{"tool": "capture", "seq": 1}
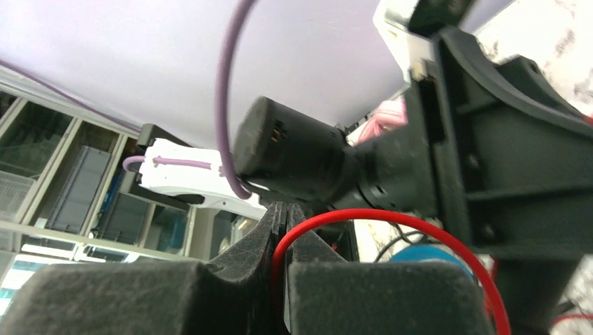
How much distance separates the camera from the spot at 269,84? In camera coordinates, the spot at 269,84 has a depth of 0.699 m.
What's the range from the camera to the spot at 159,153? The photo places the spot at 159,153 at a depth of 0.355 m.
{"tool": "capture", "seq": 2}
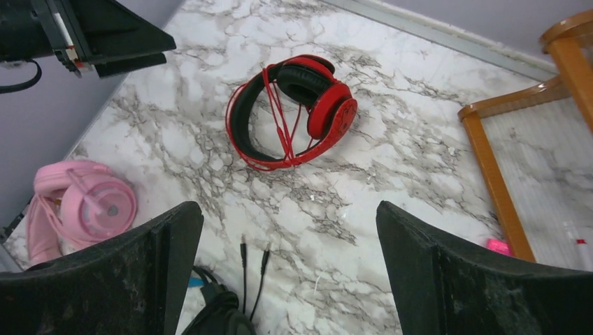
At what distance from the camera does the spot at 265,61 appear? The spot at 265,61 has a depth from the camera of 0.538 m.
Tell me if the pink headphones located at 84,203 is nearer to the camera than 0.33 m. no
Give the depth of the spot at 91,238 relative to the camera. From where the picture was taken, the spot at 91,238 is about 0.449 m away.
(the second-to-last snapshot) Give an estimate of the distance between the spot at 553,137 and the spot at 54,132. The segment joining the spot at 553,137 and the spot at 54,132 has a length of 2.613 m.
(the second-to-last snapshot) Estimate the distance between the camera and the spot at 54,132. The spot at 54,132 lies at roughly 2.037 m from the camera.
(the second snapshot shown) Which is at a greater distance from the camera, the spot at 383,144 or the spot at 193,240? Depth comparison of the spot at 383,144 and the spot at 193,240: the farther is the spot at 383,144.
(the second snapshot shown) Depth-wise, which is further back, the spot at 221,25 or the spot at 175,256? From the camera's viewpoint, the farther of the spot at 221,25 and the spot at 175,256 is the spot at 221,25.
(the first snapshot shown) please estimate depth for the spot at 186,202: Measured from the camera, the spot at 186,202 is 0.444 m away.
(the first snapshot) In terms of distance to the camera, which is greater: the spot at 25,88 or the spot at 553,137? Of the spot at 25,88 and the spot at 553,137, the one with the larger depth is the spot at 25,88.
